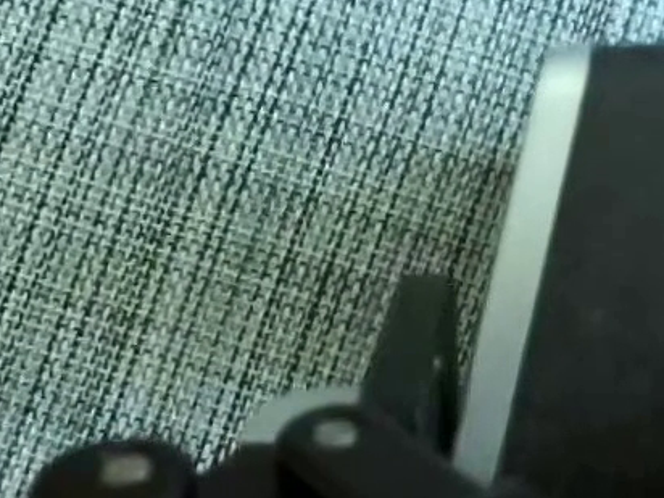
Question: Estimate the distance from the camera to point (x=334, y=311). Report lengths in inches.
Answer: 9.3 inches.

Question: Work out how far point (x=178, y=310) is from the camera's viewpoint. Report lengths in inches.
Answer: 9.4 inches.

Question: Does point (x=128, y=476) or point (x=350, y=128) sit farther from the camera?
Answer: Point (x=350, y=128).

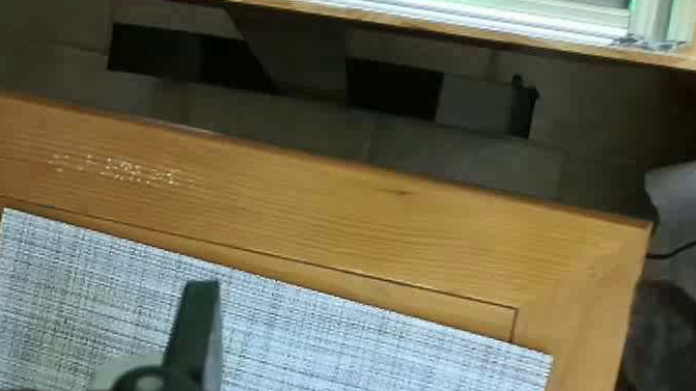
Question: Estimate the distance from the camera to point (x=239, y=348). Report lengths in inches.
Answer: 23.2 inches.

Question: Work out how far point (x=594, y=91) is from the camera's viewpoint. Report lengths in inches.
Answer: 48.0 inches.

Question: Does point (x=260, y=384) or point (x=488, y=141) sit farther from the camera?
Answer: Point (x=488, y=141).

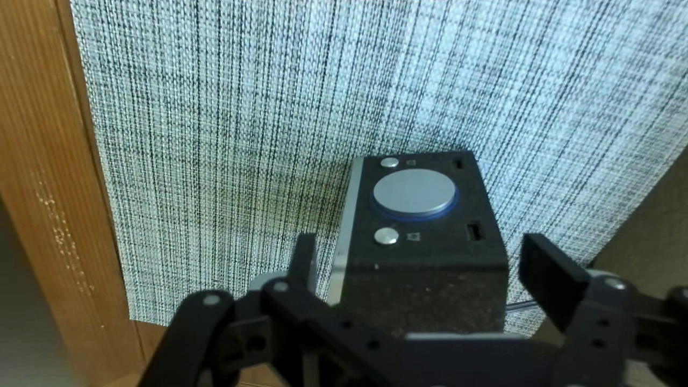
Question: Estimate the distance from the camera to point (x=195, y=346). Report lengths in inches.
Answer: 3.5 inches.

Question: Work out how far point (x=393, y=25) is from the camera's viewpoint. Report lengths in inches.
Answer: 7.7 inches.

Question: Does point (x=364, y=358) or point (x=303, y=242) sit farther from the camera?
Answer: Point (x=303, y=242).

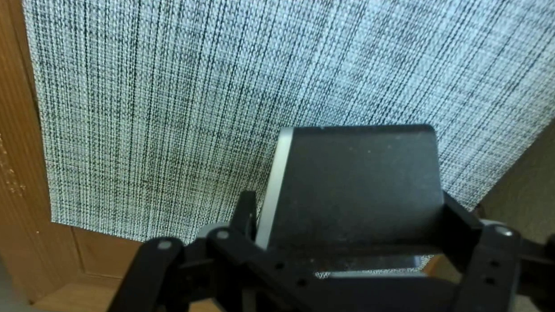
Question: Estimate the distance from the camera to point (x=424, y=41). Report lengths in inches.
Answer: 7.7 inches.

Question: Work out how far point (x=403, y=234) is from the camera's viewpoint. Report lengths in inches.
Answer: 5.4 inches.

Question: Does point (x=330, y=282) or point (x=342, y=212) sit farther from the camera?
Answer: Point (x=342, y=212).

